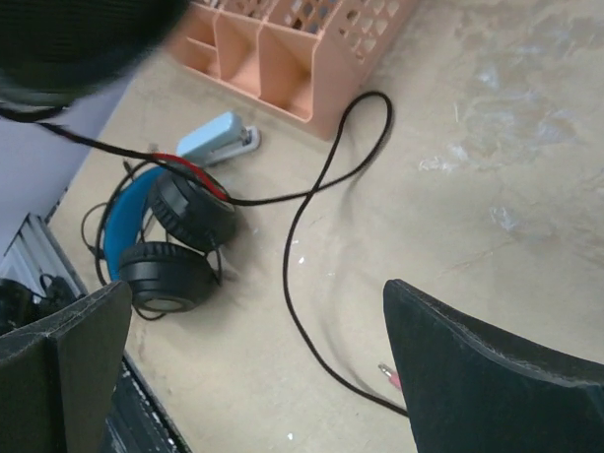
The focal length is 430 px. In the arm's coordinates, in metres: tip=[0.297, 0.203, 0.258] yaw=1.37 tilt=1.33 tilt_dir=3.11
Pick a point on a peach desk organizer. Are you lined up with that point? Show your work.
Peach desk organizer: pixel (292, 51)
Where the gripper would land if it went straight down: (436, 358)
Gap right in the picture ≈ -0.084 m
Gap up in the picture ≈ 0.316 m
Picture right, in the arm's axes = (cos(yaw), sin(yaw)) = (cos(1.37), sin(1.37)) = (0.199, 0.980)
Picture up, in the arm's axes = (-sin(yaw), cos(yaw)) = (-0.980, 0.199)
Move = gap right × picture right + gap up × picture up = -0.084 × (0.199, 0.980) + 0.316 × (-0.980, 0.199) = (-0.326, -0.019) m
Goal = tip + move = (0.297, 0.203) + (-0.326, -0.019) = (-0.029, 0.184) m
Length of the move = √((-0.326)² + (-0.019)²) = 0.327 m
Lined up (within 0.02 m)? 0.327 ≥ 0.02, so no
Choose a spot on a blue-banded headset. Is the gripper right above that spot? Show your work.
Blue-banded headset: pixel (167, 271)
Where the gripper would land if it went straight down: (436, 358)
Gap right in the picture ≈ -0.220 m
Gap up in the picture ≈ 0.091 m
Picture right, in the arm's axes = (cos(yaw), sin(yaw)) = (cos(1.37), sin(1.37)) = (0.199, 0.980)
Picture up, in the arm's axes = (-sin(yaw), cos(yaw)) = (-0.980, 0.199)
Move = gap right × picture right + gap up × picture up = -0.220 × (0.199, 0.980) + 0.091 × (-0.980, 0.199) = (-0.133, -0.197) m
Goal = tip + move = (0.297, 0.203) + (-0.133, -0.197) = (0.164, 0.006) m
Length of the move = √((-0.133)² + (-0.197)²) = 0.238 m
Lined up (within 0.02 m)? 0.238 ≥ 0.02, so no
